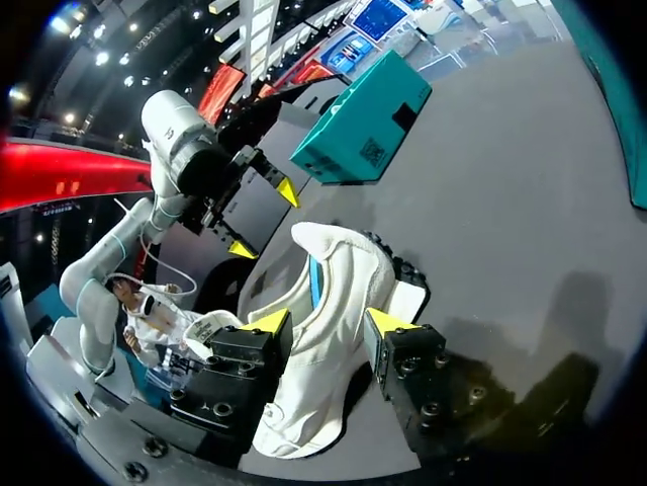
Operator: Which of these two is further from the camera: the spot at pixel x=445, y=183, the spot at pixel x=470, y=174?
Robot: the spot at pixel x=445, y=183
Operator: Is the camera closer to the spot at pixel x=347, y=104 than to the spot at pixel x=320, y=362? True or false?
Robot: false
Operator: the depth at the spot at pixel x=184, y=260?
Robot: about 2.331m
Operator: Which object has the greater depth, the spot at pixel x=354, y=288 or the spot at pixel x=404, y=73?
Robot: the spot at pixel x=404, y=73
